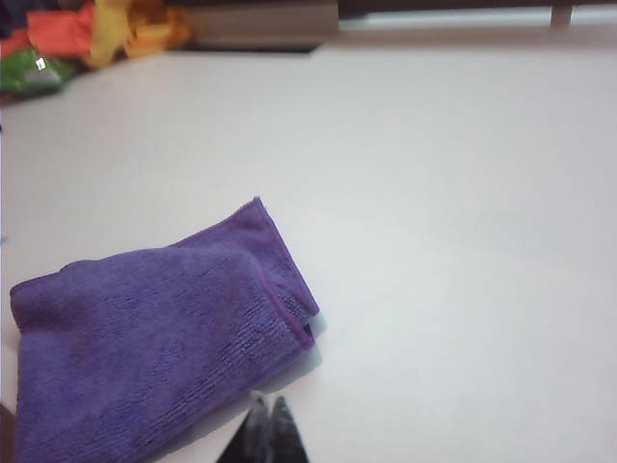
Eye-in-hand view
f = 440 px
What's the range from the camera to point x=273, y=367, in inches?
I'd say 8.7in.
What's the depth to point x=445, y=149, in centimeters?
Somewhere near 38.4cm.
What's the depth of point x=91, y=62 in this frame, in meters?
Its depth is about 0.816m.
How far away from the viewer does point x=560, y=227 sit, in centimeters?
Maybe 28.4cm.
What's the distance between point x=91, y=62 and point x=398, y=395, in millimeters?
~850mm
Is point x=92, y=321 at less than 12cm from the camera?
No.
